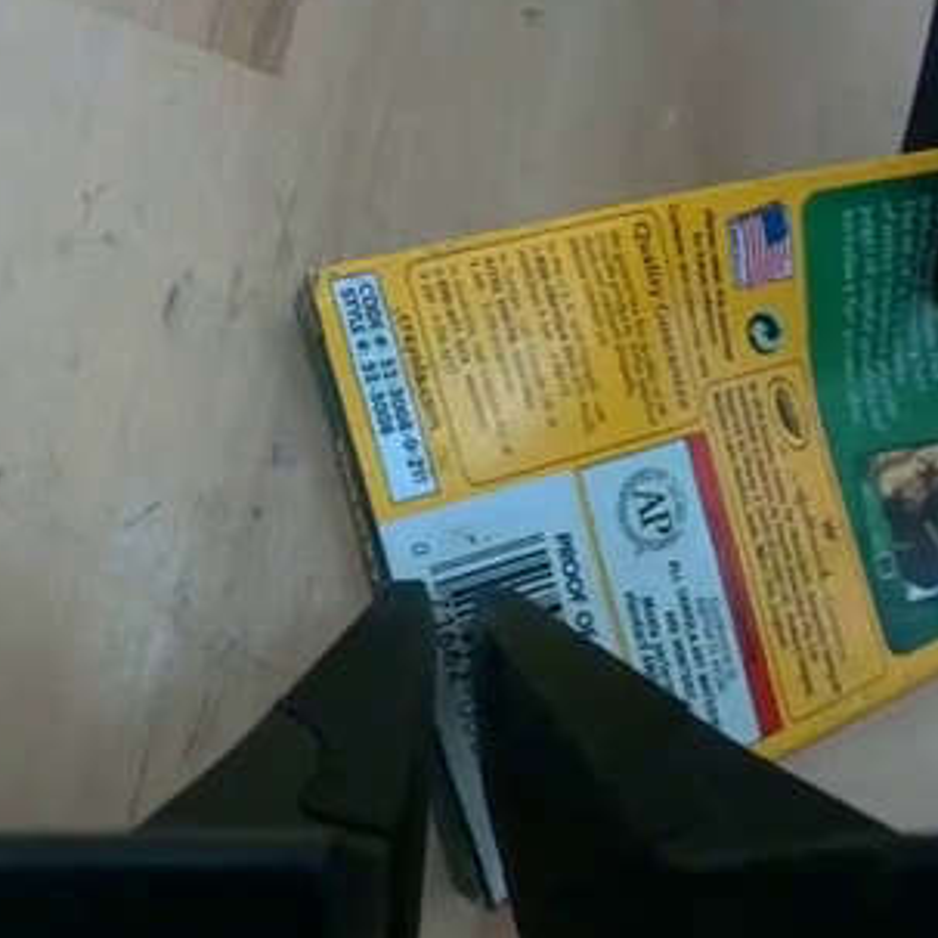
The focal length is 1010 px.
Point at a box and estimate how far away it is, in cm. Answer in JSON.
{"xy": [667, 403], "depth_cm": 12.1}
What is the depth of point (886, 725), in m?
0.139
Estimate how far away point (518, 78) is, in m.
0.141
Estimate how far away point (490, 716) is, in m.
0.092
